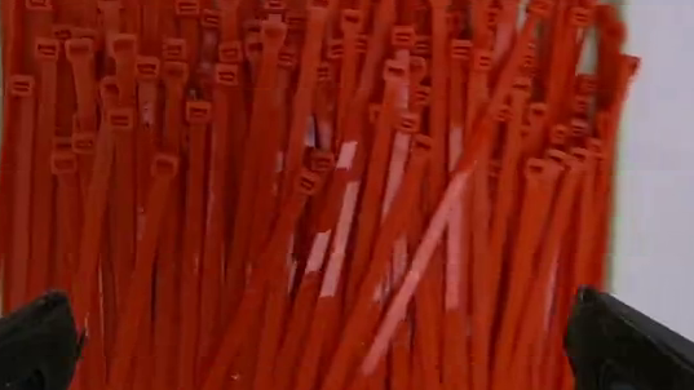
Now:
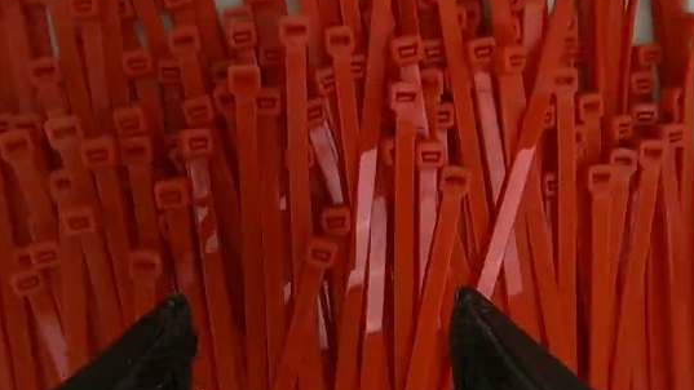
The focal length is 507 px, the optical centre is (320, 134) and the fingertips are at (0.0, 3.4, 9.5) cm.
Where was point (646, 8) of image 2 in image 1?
[593, 46]
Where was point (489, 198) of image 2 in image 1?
[446, 166]
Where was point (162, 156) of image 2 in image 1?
[194, 82]
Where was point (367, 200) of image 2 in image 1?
[351, 148]
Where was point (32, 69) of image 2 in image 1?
out of view
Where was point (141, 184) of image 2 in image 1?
[175, 99]
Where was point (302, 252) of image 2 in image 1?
[292, 178]
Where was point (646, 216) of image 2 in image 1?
[567, 205]
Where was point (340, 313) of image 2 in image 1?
[313, 235]
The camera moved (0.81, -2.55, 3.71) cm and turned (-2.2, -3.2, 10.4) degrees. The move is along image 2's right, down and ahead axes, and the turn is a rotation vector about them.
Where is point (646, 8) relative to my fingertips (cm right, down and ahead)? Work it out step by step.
Same point in image 1: (593, 46)
Lens distortion: small
Corrected for the turn = (593, 46) rotated by (2.2, 3.2, -10.4) degrees = (610, -30)
Parallax in y = -30 - 8 = -38 px
Pixels from centre = -30 - 134 = -164 px
Depth = (focal length · move down - pixels from centre · move ahead) / parallax = (507 · (-2.55) - (-164) · 3.71) / (-38) = (-1292.85 - (-608.44)) / (-38) = -684.41 / (-38) = 18.0 cm
Right of the camera ≈ 11.8 cm
Down from the camera ≈ -4.5 cm
From the fingertips = (right, down, depth) - fingertips = (11.8, -4.5, 18.0) - (0.0, 3.4, 9.5) = (11.8, -7.9, 8.5) cm
Would closing now pinch that exact spot? no
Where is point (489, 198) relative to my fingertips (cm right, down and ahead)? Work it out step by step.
Same point in image 1: (446, 166)
Lens distortion: small
Corrected for the turn = (446, 166) rotated by (2.2, 3.2, -10.4) degrees = (478, 121)
Parallax in y = 121 - 198 = -77 px
Pixels from centre = 121 - 134 = -13 px
Depth = (focal length · move down - pixels from centre · move ahead) / parallax = (507 · (-2.55) - (-13) · 3.71) / (-77) = (-1292.85 - (-48.23)) / (-77) = -1244.62 / (-77) = 16.2 cm
Right of the camera = (x - centre x) · depth / focal length = (489 - 320) · 16.2 / 507 = 5.4 cm
Down from the camera = (y - centre y) · depth / focal length = (198 - 134) · 16.2 / 507 = 2.0 cm
From the fingertips = (right, down, depth) - fingertips = (5.4, 2.0, 16.2) - (0.0, 3.4, 9.5) = (5.4, -1.4, 6.7) cm
Would closing now pinch that exact spot? no
